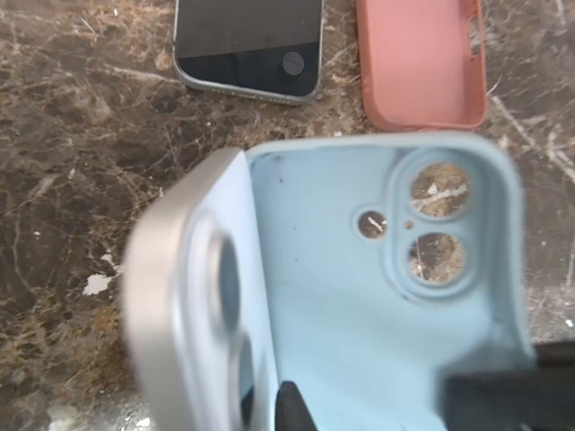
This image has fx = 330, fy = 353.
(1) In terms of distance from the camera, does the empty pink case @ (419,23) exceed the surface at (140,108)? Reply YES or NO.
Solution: YES.
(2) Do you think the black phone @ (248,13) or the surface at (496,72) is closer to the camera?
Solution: The black phone @ (248,13).
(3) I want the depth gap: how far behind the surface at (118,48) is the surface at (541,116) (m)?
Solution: 0.100 m.
